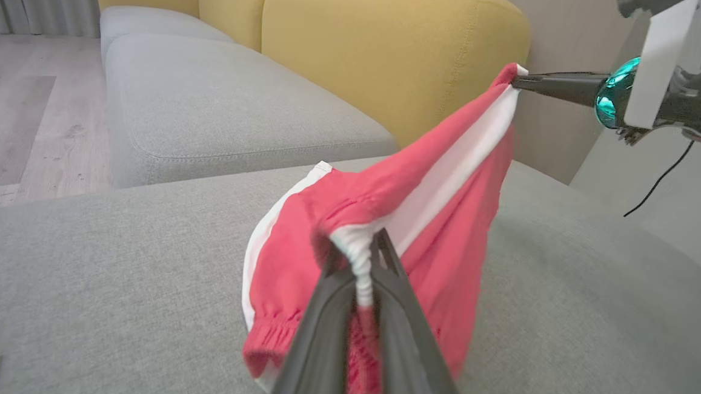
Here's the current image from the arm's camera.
dist the garment at (411, 222) to the point at (246, 204):
21.3 cm
foreground pick, the garment at (411, 222) vs the point at (40, 25):
the garment at (411, 222)
distance from camera to the point at (558, 270):
30.3 cm
the point at (246, 204) camera distance:
30.7 cm
farthest of the point at (466, 49) and the point at (579, 297):
the point at (466, 49)
Euclidean the point at (68, 109)–the point at (40, 25):
195.3 cm
